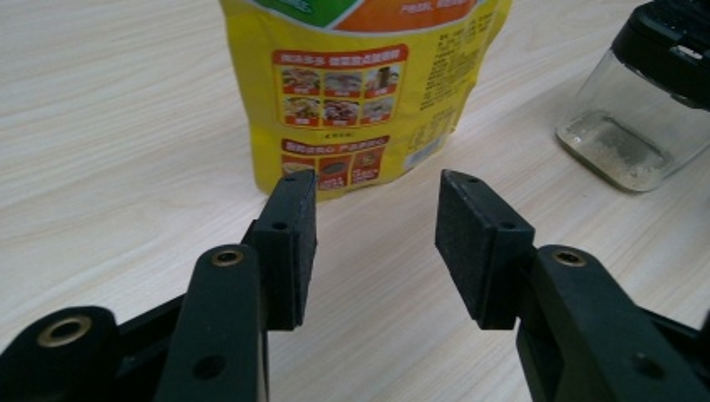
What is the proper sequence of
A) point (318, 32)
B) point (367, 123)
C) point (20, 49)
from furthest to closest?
point (20, 49) → point (367, 123) → point (318, 32)

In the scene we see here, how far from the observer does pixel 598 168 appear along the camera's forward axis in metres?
0.23

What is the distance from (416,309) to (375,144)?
82mm

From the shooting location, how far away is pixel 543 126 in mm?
266

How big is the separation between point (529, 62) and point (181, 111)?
0.28m

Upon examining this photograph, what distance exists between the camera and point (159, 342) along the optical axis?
0.217 feet

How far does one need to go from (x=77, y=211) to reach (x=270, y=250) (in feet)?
0.56

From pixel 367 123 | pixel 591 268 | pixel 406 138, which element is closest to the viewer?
pixel 591 268

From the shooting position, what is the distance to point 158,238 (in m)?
0.19

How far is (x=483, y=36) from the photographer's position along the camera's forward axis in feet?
0.55

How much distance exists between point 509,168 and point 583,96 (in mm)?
65

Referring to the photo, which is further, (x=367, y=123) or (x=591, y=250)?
(x=591, y=250)

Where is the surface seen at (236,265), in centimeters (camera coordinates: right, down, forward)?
(-2.3, 1.2, 7.0)

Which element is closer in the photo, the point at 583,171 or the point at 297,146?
the point at 297,146

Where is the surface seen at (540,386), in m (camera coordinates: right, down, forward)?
(0.034, 0.034, 0.067)

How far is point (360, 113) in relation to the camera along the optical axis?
0.514ft

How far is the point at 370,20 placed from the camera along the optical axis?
12.5 cm

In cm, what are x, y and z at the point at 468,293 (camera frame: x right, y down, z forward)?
(2.9, 2.3, 9.2)

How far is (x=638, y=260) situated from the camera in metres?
0.20

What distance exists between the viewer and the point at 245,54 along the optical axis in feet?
0.43

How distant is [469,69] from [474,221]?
121mm

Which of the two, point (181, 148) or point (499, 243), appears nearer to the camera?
point (499, 243)

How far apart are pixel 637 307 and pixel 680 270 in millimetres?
196
